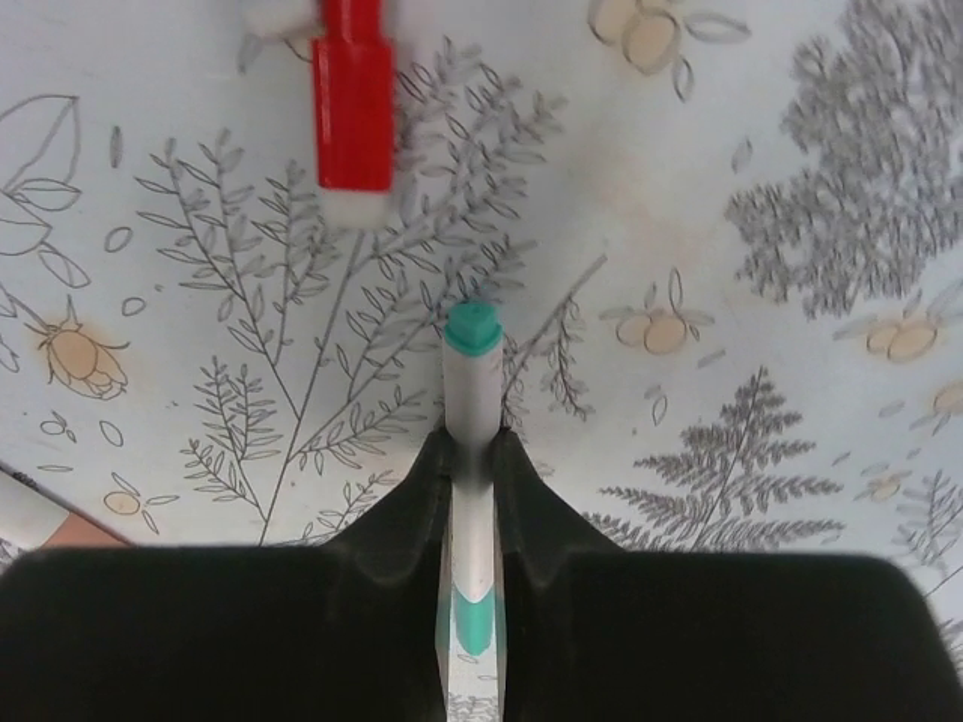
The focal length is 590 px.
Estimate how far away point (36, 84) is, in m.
0.102
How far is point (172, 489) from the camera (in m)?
0.158
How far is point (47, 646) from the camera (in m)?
0.031
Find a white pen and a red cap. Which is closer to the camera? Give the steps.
White pen: at (473, 330), depth ≈ 12.6 cm
Red cap: at (352, 53), depth ≈ 9.0 cm
Depths: 9.0 < 12.6
Answer: red cap
